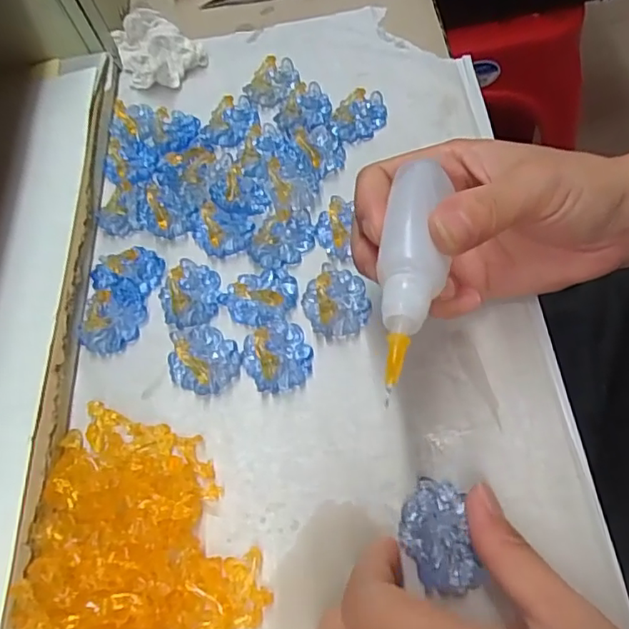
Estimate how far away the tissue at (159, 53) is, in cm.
36.9
